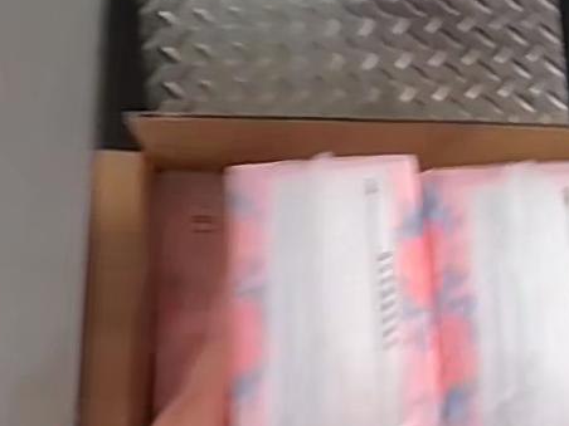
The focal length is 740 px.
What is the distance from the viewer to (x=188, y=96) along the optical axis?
0.833 m

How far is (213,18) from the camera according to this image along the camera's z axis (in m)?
0.831

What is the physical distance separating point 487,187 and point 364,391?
10.0cm

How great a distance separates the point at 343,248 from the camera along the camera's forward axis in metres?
0.317

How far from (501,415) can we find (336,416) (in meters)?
0.066

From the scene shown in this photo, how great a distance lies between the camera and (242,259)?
332mm

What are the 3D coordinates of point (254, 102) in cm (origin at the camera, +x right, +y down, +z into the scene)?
(-3.3, -12.9, 84.5)

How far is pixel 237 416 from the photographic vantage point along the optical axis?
31.1 cm

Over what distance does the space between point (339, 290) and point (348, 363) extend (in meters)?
0.030

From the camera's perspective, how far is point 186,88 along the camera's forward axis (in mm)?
833

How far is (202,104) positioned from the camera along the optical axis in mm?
840

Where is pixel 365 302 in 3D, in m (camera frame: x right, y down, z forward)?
(0.034, 0.037, 0.311)

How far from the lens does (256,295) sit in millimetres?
327

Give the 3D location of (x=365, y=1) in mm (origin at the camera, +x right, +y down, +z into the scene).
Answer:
(95, -246, 838)

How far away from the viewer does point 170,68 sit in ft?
2.708
